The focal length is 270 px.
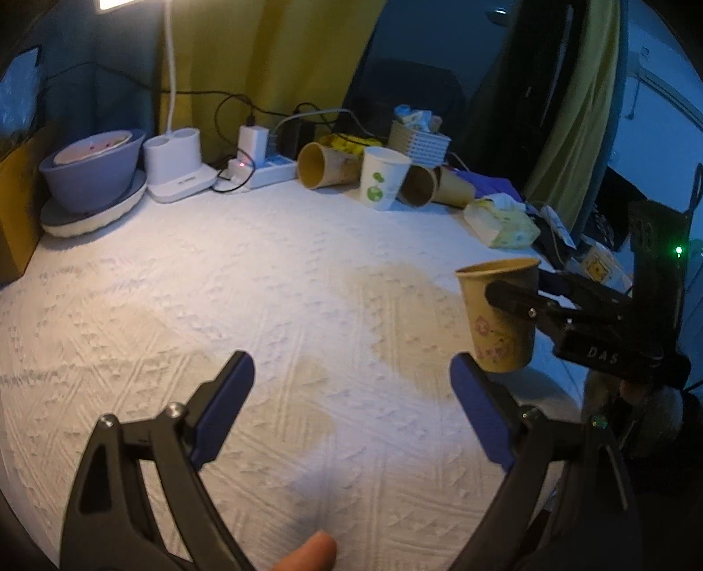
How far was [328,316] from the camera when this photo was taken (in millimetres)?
220

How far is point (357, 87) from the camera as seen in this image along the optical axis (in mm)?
451

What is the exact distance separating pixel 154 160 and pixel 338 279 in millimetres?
301

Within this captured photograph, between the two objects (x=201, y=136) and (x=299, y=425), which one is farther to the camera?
(x=201, y=136)

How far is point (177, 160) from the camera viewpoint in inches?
11.53

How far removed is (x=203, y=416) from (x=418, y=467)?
0.139 m

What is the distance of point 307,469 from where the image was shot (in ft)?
0.420

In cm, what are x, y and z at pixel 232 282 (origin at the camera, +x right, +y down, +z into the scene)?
(-10.2, -0.3, 21.8)

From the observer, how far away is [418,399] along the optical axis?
181 mm

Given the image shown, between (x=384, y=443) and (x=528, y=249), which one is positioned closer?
(x=384, y=443)

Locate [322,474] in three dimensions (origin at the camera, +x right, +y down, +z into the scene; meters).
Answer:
(-0.016, 0.109, 0.128)

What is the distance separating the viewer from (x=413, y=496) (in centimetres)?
12.5

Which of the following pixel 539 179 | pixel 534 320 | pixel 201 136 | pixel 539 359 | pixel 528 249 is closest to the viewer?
pixel 534 320

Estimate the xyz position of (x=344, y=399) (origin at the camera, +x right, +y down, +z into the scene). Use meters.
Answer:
(-0.005, 0.076, 0.169)

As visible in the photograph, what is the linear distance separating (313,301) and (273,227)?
0.389 ft

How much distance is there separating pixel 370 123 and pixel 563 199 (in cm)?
88.1

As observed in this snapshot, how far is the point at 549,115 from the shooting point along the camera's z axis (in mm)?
696

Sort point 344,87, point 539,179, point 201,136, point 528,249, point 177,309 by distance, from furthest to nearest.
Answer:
1. point 539,179
2. point 528,249
3. point 344,87
4. point 201,136
5. point 177,309

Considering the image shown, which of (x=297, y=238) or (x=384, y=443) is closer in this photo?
(x=384, y=443)

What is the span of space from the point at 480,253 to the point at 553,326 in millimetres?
269

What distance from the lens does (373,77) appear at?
45.9 centimetres

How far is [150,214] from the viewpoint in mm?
255

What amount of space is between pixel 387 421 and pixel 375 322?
0.287 feet
